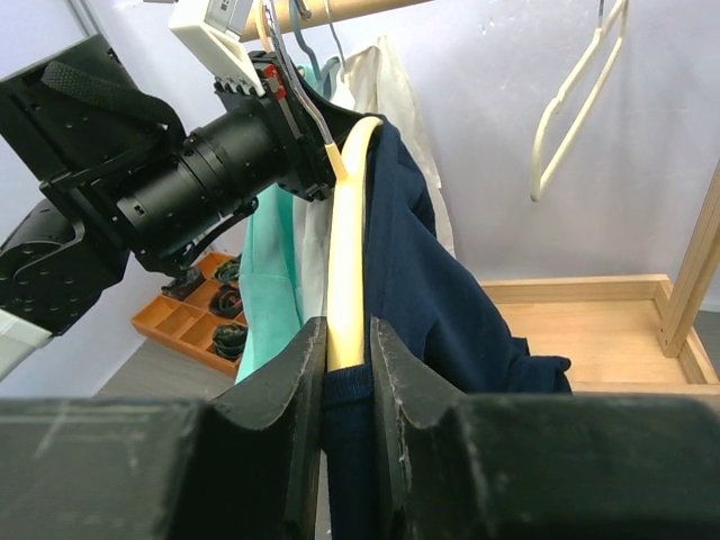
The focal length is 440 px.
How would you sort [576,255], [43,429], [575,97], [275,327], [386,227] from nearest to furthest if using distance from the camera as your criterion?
[43,429]
[386,227]
[275,327]
[575,97]
[576,255]

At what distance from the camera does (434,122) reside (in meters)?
0.73

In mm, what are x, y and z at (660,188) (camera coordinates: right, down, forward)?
(460, -130, 655)

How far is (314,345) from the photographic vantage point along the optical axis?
11.8 cm

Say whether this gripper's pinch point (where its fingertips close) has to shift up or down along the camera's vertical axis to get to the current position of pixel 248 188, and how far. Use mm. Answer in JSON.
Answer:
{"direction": "up", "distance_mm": 75}

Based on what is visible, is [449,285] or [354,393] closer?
[354,393]

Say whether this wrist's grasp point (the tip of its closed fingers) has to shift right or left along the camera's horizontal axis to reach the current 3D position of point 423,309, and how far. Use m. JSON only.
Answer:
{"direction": "right", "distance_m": 0.034}

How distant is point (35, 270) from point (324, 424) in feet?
0.77

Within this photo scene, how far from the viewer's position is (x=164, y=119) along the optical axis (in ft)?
0.84

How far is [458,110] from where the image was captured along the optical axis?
70.2cm

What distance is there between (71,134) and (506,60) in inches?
23.17

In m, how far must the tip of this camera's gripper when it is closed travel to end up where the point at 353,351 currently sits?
0.02

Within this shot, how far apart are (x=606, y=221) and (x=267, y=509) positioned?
79.4 cm

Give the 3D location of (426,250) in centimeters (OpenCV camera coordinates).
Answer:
(3.9, -1.3, 23.7)

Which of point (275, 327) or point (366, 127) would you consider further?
point (275, 327)

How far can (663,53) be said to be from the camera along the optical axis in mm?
551

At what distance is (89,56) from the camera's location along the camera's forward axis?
0.22 metres

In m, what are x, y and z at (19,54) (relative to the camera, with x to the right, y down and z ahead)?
(-0.583, -0.385, 0.764)

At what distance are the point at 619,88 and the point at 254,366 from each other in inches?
23.36

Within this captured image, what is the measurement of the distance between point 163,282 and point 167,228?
87.8 cm

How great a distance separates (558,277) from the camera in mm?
829

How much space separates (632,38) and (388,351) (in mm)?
647

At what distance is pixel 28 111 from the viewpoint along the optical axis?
21.8cm

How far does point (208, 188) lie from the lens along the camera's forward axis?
27.3 centimetres

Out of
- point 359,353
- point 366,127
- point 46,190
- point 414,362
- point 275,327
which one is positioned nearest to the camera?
point 414,362

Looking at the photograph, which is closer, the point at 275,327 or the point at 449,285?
the point at 449,285

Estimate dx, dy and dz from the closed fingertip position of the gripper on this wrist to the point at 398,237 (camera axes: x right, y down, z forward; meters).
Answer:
(0.022, -0.034, 0.044)
